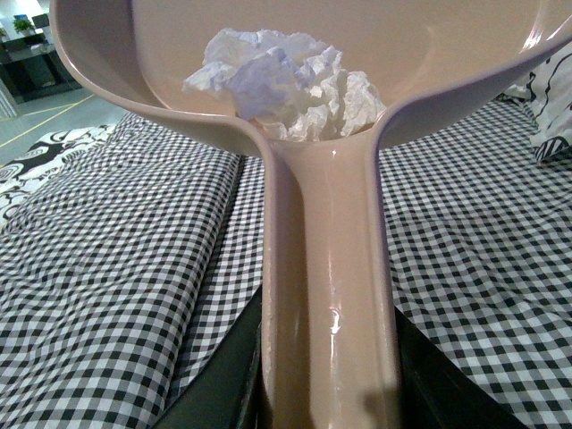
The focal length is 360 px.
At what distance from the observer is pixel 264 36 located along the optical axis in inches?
6.17

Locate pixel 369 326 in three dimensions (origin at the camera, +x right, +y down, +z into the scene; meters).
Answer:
(0.018, 0.023, 0.078)

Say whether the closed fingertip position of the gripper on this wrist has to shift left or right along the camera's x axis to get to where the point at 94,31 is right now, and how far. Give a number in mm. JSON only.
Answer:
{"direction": "left", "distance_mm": 99}

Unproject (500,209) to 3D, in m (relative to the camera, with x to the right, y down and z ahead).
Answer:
(0.366, -0.017, 0.600)

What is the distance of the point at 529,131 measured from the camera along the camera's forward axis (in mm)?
822

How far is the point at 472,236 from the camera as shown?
55.8 centimetres

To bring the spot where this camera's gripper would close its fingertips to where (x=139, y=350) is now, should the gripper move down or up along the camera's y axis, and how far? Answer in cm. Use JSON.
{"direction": "down", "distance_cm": 13.0}

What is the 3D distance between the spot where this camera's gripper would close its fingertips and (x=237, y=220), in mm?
661

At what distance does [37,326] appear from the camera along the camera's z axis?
0.47 m

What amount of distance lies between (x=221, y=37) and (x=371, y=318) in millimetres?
141

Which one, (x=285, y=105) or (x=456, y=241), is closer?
(x=285, y=105)

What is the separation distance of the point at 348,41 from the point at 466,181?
2.032 feet

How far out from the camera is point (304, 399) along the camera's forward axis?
77 millimetres

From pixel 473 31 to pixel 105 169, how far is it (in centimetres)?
89.6

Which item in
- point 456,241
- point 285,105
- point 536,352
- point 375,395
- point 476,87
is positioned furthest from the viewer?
point 456,241

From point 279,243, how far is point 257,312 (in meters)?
0.02

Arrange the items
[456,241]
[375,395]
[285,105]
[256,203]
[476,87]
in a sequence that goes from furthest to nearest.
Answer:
[256,203]
[456,241]
[285,105]
[476,87]
[375,395]

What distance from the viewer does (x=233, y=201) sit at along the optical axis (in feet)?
2.70

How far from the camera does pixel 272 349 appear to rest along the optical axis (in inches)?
2.88

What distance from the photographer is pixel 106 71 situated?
0.16 m

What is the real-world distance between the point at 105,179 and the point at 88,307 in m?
0.46

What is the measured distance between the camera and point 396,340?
2.95 inches

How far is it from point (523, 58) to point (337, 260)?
70 millimetres

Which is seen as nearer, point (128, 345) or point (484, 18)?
point (484, 18)

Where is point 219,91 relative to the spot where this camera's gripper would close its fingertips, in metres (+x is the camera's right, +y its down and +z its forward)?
(-0.037, -0.077, 0.052)

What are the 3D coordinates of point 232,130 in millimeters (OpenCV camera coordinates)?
(-14, -24, 95)

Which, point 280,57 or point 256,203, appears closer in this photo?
point 280,57
